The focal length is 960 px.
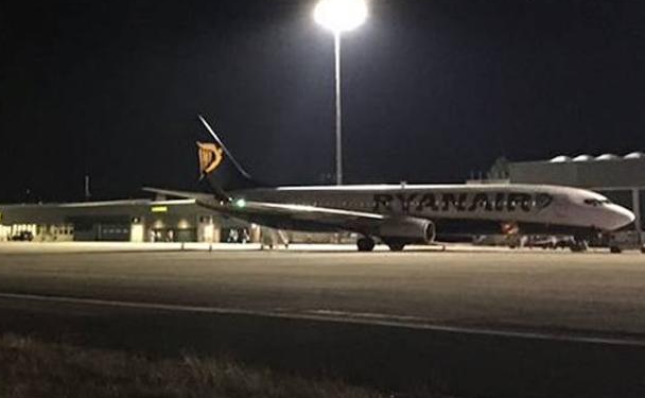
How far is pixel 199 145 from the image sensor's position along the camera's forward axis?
2889 inches

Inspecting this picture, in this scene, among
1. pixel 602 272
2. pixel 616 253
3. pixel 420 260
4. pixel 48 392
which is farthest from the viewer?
pixel 616 253

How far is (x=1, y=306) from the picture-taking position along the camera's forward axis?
2280 cm

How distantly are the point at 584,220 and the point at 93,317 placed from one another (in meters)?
38.9

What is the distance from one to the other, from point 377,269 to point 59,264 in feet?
51.0

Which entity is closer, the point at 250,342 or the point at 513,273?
the point at 250,342

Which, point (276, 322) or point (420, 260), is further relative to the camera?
point (420, 260)

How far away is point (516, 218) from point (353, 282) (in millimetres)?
27343

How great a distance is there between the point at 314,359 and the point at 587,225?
42544 millimetres

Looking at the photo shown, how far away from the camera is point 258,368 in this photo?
13.1m

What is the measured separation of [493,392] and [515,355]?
8.31ft

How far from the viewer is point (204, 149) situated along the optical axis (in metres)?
72.9

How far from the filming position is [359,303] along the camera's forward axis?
22344 mm

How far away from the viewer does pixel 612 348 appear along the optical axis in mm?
14289

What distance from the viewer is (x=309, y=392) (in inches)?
427

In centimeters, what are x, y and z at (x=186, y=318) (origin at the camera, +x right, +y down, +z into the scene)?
(-277, 243, 1939)

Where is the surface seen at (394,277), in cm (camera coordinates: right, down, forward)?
(237, 260, 3167)

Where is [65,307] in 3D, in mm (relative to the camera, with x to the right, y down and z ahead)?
(-5976, 2514, 22187)

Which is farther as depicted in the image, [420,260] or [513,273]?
[420,260]

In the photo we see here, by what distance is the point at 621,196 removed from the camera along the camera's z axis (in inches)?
3103

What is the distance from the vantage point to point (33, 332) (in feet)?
59.0

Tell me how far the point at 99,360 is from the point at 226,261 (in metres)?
32.4

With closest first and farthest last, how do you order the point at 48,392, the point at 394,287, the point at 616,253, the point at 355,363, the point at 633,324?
the point at 48,392 → the point at 355,363 → the point at 633,324 → the point at 394,287 → the point at 616,253
